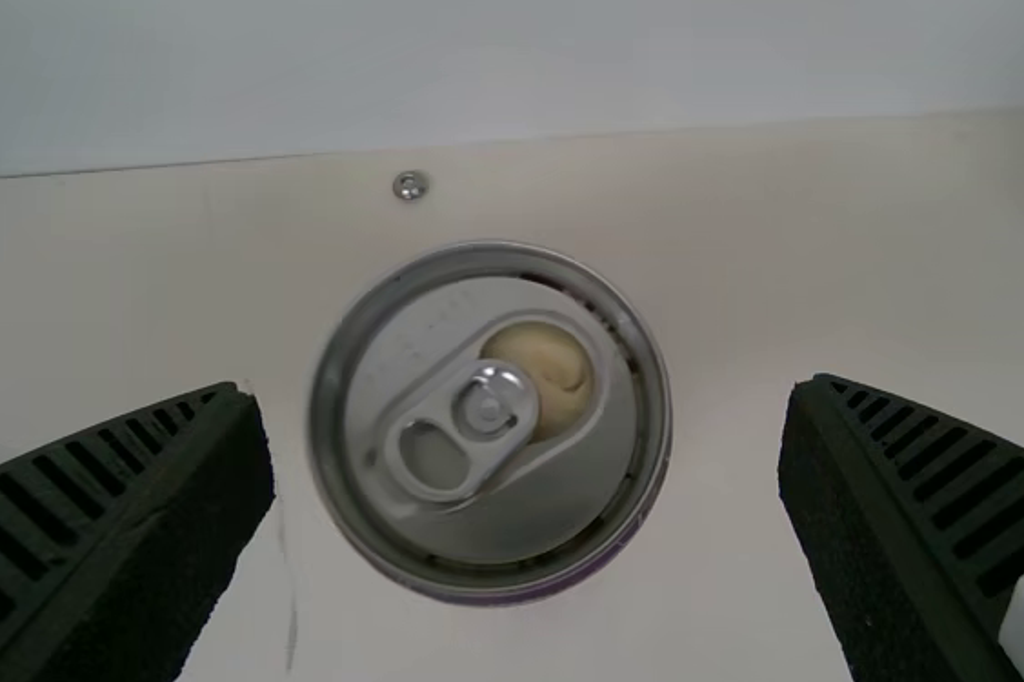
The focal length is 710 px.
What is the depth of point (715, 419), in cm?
26.0
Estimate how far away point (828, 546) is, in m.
0.098
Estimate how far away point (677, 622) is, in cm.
23.8
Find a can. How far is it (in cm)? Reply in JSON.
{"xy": [491, 402], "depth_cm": 10.6}
